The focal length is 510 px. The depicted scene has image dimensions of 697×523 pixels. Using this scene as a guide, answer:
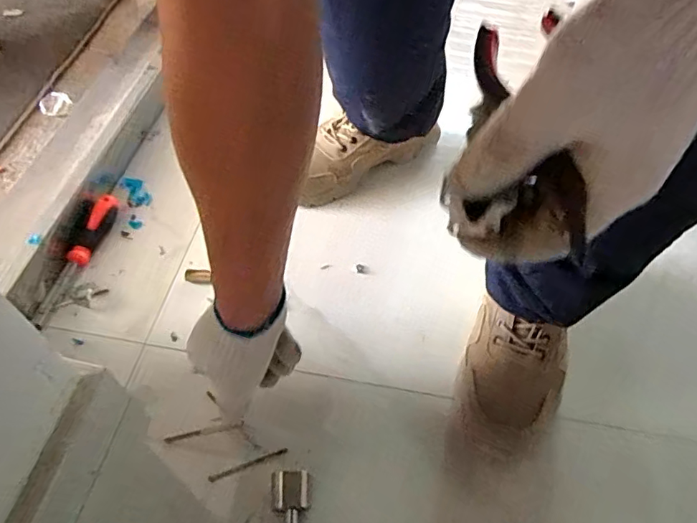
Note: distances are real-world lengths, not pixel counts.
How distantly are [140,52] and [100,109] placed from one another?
13.7cm

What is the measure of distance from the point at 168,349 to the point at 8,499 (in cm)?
20.6

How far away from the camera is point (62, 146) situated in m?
0.708

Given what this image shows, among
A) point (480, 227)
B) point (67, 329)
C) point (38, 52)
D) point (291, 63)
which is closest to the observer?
point (480, 227)

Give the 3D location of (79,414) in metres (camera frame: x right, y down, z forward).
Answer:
(-0.246, 0.139, 0.469)

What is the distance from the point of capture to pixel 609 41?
0.637ft

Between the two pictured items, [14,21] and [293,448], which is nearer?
[293,448]

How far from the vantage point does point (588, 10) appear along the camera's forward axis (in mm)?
203

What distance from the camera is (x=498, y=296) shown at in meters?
0.534

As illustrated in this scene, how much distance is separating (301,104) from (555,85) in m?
0.148

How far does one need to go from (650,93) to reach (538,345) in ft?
1.241

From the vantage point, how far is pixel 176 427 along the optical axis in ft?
1.759

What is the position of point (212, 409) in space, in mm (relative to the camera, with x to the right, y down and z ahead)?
(-143, 156, 542)

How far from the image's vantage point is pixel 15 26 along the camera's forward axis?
1.015 metres

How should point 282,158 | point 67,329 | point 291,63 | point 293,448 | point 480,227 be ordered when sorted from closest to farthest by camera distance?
point 480,227
point 291,63
point 282,158
point 293,448
point 67,329

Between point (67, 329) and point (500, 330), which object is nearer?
point (500, 330)

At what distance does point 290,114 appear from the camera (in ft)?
0.984

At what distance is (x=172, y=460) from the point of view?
0.516 metres

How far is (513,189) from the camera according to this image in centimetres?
23.9

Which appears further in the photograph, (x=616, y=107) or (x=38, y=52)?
(x=38, y=52)

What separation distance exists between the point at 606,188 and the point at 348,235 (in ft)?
1.553

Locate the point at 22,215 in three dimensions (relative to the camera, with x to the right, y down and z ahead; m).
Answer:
(-0.398, -0.056, 0.623)

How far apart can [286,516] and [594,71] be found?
0.451 m
